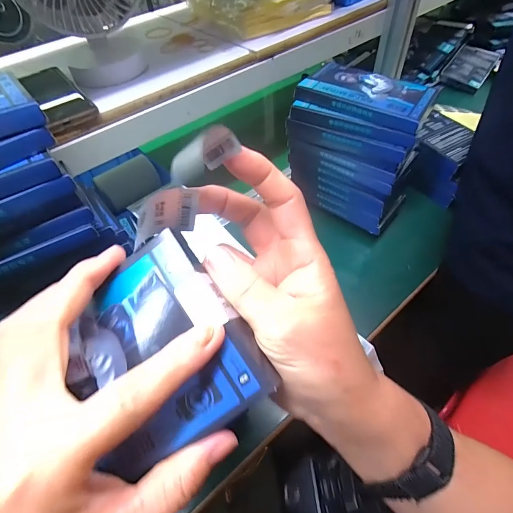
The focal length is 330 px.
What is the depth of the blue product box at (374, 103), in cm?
43.8
